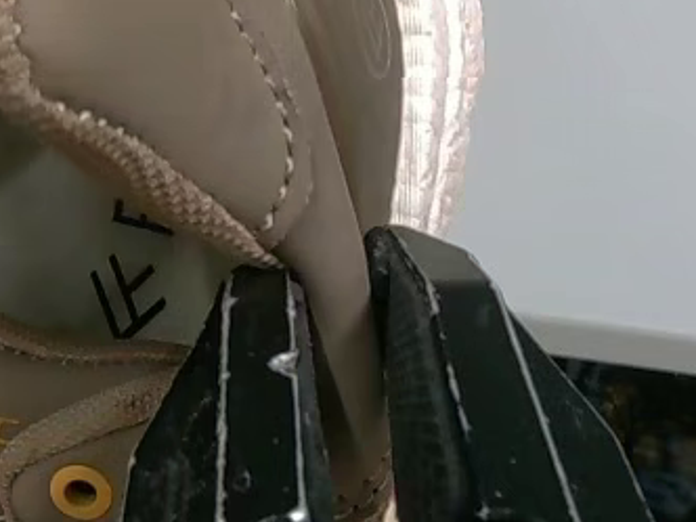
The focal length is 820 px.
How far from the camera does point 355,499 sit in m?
0.10

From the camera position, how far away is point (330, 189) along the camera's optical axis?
89 millimetres

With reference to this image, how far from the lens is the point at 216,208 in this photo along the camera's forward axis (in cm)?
7.6

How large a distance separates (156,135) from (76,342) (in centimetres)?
4.7

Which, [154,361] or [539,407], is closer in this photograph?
[539,407]

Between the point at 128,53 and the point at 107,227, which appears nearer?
the point at 128,53

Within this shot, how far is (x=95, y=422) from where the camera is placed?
10.2 cm

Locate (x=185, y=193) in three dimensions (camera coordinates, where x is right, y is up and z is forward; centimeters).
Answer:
(-1.5, 0.6, 7.3)

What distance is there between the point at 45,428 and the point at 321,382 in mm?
39

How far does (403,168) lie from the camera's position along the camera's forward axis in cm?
12.3

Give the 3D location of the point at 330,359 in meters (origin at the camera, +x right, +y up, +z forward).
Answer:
(-0.002, -0.010, 0.087)

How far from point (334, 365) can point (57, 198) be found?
0.05 m

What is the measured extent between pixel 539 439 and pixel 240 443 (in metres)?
0.02

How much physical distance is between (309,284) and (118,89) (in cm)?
2.9

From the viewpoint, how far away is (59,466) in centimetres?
10.1

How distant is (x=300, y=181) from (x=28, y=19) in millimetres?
32

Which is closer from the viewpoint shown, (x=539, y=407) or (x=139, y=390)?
(x=539, y=407)

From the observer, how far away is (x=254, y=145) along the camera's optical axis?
7.9cm

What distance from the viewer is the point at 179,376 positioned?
0.07 m

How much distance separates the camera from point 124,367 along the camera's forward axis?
0.10 m

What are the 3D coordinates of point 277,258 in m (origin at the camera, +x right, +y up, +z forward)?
(-0.007, 0.000, 0.083)
